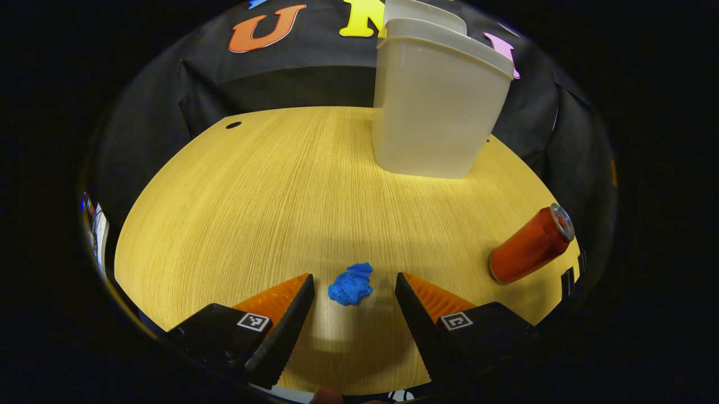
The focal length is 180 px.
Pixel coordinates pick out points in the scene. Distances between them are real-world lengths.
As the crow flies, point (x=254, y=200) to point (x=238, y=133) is 0.293 m.
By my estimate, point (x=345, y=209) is 0.204 m from the camera.
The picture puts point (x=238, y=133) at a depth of 0.342 m.
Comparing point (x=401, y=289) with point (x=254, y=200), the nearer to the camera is point (x=401, y=289).
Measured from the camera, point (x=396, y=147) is 0.233 m away.
